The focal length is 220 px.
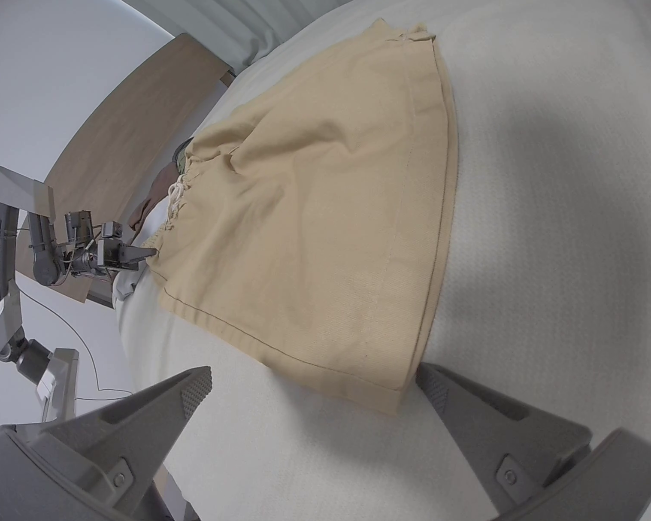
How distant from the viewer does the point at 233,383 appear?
0.402ft

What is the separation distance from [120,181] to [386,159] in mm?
1130

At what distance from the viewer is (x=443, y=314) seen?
77 mm

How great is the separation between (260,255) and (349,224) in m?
0.071

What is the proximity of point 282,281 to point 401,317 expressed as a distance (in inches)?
2.85

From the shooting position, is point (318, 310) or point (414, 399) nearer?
point (414, 399)

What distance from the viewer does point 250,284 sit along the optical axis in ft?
0.475

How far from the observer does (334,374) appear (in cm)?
8.9

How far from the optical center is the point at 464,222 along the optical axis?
0.273 ft

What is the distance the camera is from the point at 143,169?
779 millimetres

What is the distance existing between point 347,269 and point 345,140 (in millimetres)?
96

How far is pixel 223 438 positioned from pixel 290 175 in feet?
0.639

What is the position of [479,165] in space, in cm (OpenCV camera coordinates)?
(7.1, -4.3, 8.6)

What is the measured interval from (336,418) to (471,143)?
5.57 inches

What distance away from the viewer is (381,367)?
0.080 meters

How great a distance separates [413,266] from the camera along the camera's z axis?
89mm

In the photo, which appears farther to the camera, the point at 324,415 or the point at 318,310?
the point at 318,310

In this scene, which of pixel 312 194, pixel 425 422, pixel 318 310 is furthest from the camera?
pixel 312 194

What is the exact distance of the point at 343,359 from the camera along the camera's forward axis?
0.089 metres

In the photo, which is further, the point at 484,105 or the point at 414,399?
the point at 484,105

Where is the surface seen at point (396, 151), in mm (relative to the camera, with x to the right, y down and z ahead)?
(41, -61, 116)

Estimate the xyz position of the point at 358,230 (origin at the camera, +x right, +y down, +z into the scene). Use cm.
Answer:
(1.7, -1.5, 11.2)

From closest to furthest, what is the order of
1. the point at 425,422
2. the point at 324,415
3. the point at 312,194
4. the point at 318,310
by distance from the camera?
1. the point at 425,422
2. the point at 324,415
3. the point at 318,310
4. the point at 312,194
